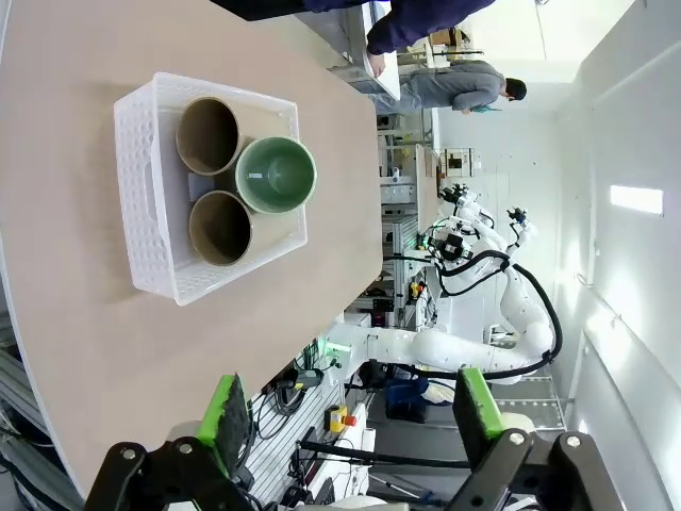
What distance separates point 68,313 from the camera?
304mm

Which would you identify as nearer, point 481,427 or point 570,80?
point 481,427

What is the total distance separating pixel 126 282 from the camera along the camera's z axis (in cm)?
38.1

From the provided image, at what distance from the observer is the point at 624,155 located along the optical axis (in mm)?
2844

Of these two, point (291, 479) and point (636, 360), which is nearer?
point (291, 479)

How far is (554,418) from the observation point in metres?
4.226

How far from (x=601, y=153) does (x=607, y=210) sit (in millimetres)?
632

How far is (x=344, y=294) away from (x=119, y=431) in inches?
30.66

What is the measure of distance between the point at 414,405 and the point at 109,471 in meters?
3.264

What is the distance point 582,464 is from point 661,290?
3.296 meters

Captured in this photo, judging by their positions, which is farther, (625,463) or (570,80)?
(570,80)

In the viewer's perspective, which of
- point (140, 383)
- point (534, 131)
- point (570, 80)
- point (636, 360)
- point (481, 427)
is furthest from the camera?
point (534, 131)

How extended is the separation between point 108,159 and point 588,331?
15.453 ft

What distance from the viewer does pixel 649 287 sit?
2429 millimetres

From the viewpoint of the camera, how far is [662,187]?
2.206 m

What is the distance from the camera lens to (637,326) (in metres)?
2.591

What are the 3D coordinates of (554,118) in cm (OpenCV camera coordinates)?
(313.1, -204.0, 454.4)

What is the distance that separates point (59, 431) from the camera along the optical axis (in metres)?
0.273

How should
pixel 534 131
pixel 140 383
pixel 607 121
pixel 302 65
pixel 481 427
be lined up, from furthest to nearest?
1. pixel 534 131
2. pixel 607 121
3. pixel 302 65
4. pixel 140 383
5. pixel 481 427

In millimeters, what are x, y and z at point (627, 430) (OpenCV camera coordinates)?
(2627, 1484, 2484)

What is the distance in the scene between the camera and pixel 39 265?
273 millimetres

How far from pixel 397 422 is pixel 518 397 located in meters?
2.485

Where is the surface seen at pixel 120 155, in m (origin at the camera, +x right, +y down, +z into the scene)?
(-0.220, -0.112, 0.350)
